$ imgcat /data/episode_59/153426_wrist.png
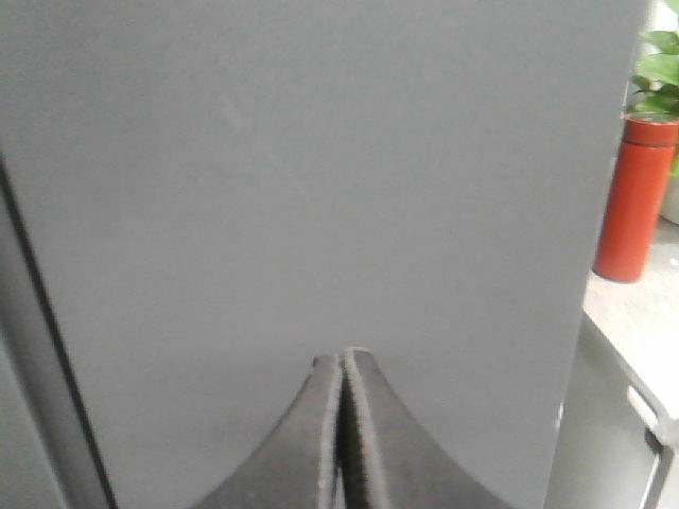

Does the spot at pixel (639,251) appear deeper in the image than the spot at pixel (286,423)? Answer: yes
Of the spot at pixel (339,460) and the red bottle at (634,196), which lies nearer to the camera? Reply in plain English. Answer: The spot at pixel (339,460) is closest.
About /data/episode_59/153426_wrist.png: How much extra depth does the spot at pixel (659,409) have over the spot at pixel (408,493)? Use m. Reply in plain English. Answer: Close to 0.456m.
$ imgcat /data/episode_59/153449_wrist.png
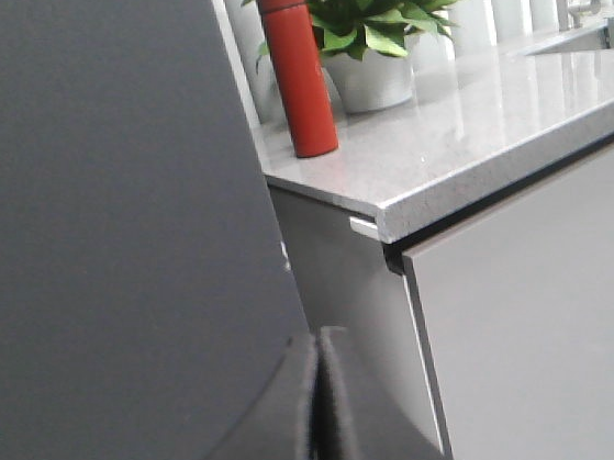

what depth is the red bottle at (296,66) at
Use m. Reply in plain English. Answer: 0.805m, roughly.
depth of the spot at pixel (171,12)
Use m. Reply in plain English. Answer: Its depth is about 0.374m.
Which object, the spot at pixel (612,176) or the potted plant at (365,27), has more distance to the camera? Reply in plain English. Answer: Probably the potted plant at (365,27).
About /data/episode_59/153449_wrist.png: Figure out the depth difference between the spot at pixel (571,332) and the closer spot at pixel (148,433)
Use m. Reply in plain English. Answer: Estimated 0.372m.
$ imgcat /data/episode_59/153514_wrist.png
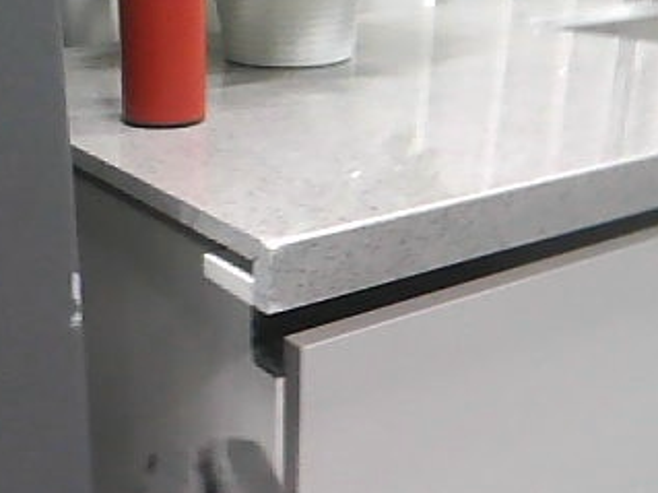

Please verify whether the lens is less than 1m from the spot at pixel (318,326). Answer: yes
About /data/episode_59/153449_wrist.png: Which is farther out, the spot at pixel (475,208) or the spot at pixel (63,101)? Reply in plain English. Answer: The spot at pixel (475,208) lies farther out.
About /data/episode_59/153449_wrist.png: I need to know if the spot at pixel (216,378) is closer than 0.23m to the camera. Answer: no
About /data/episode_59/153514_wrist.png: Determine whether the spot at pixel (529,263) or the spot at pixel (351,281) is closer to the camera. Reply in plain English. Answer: The closer one is the spot at pixel (351,281).
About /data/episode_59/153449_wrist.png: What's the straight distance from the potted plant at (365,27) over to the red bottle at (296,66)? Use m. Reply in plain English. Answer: Somewhere around 0.196m.
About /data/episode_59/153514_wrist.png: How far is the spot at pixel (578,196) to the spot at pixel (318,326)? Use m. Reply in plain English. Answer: 0.221m
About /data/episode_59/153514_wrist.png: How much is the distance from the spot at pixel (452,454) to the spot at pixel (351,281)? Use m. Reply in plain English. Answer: About 0.186m apart.
